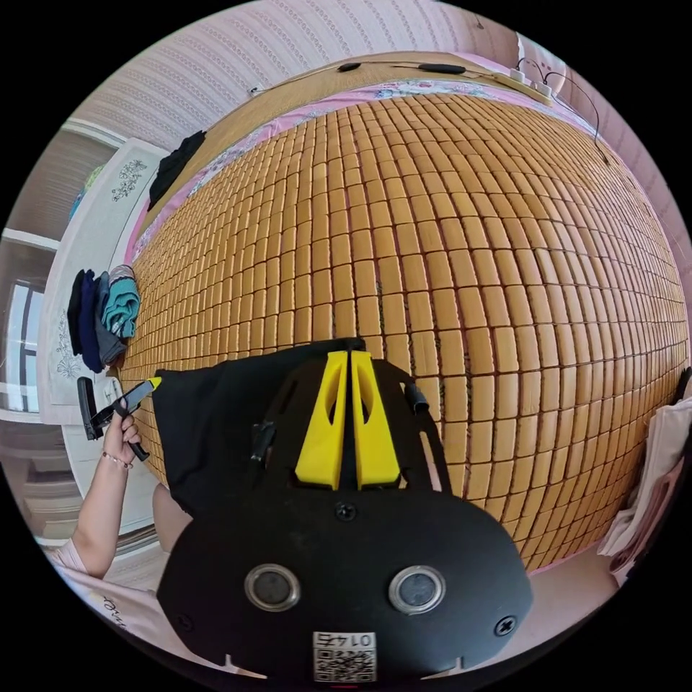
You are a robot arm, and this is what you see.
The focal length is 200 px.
[request] distance from camera to the surface at column 409, row 303 (cm)?
[reply] About 17.7 cm
[request] How much further from the camera does the surface at column 179, row 362 appear to be than the surface at column 312, row 426 (cm)?
[reply] About 22.9 cm
[request] Camera-to-surface at column 407, row 211 range (cm)?
[reply] About 18.4 cm
[request] If I'm looking through this camera, how far away is the surface at column 185, row 367 (cm)?
[reply] About 29.4 cm
[request] Tell me if the surface at column 308, row 263 is beyond 40 cm from the camera.
[reply] No
[request] Estimate, in the real 3D scene, the distance from the surface at column 185, row 367 to the surface at column 308, row 263. I need it in cm.
[reply] About 28.7 cm
[request] In this picture, how far from the camera is the surface at column 519, row 250 (cm)?
[reply] About 14.3 cm
